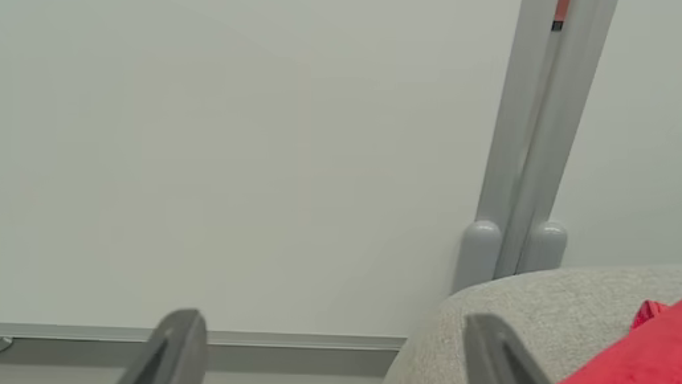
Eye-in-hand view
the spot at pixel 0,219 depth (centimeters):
63.8
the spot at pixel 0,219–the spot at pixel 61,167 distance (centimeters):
9.1
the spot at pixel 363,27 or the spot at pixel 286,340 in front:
spot at pixel 363,27
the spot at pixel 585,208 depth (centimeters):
67.0
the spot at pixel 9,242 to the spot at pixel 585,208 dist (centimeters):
58.8
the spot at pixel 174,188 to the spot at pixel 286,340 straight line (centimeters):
21.9
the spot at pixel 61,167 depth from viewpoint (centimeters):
61.9
